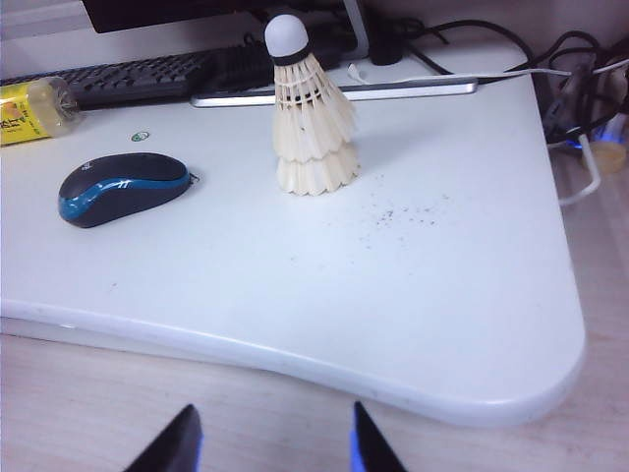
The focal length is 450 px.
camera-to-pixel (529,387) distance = 17.8 centimetres
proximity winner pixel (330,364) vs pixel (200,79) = Pixel (330,364)
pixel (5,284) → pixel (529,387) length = 31.6 centimetres
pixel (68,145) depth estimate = 48.7 centimetres
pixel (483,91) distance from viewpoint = 40.7 centimetres
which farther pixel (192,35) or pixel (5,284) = Pixel (192,35)
